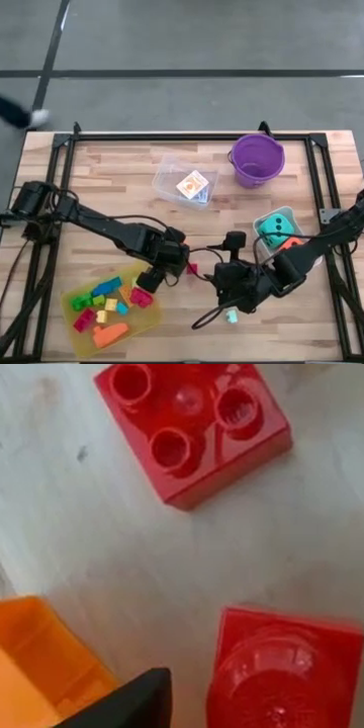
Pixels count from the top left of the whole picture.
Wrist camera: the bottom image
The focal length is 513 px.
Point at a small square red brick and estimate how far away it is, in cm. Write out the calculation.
Pixel: (193, 404)
Endpoints: (130, 445), (258, 370)
Apparent span = sqrt((258 - 130)**2 + (445 - 370)**2) = 148 px
Actual span ~ 3.1 cm
Distance from the camera = focal length * actual span / apparent span = 513 * 3.1 / 148 = 10.7 cm
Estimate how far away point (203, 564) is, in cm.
12.8
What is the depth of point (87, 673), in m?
0.125
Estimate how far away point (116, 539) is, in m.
0.130
